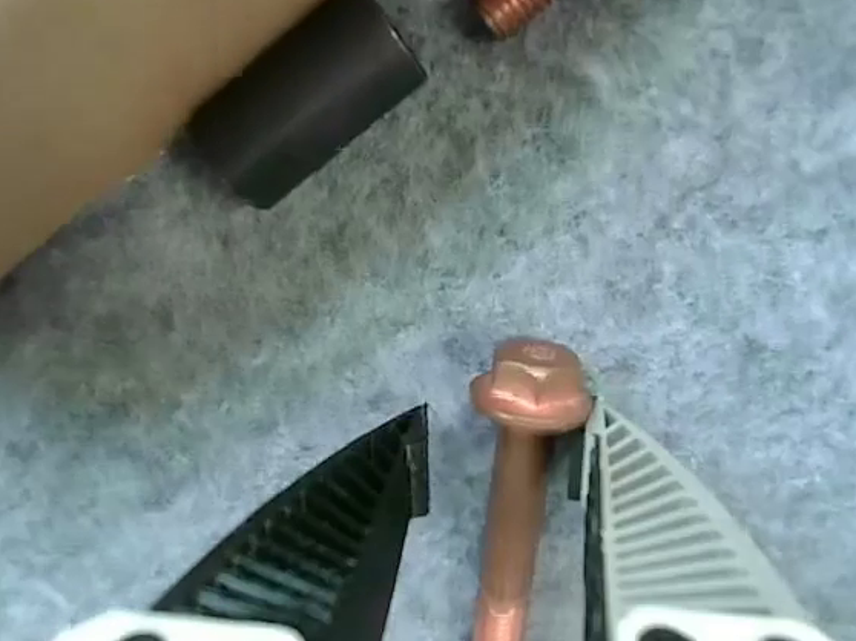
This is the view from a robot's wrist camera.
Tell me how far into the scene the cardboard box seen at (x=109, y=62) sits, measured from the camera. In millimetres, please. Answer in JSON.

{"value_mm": 78}

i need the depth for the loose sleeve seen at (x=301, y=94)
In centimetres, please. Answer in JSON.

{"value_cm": 10.0}

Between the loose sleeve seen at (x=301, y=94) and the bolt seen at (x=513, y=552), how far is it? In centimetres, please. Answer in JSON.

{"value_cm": 8.4}

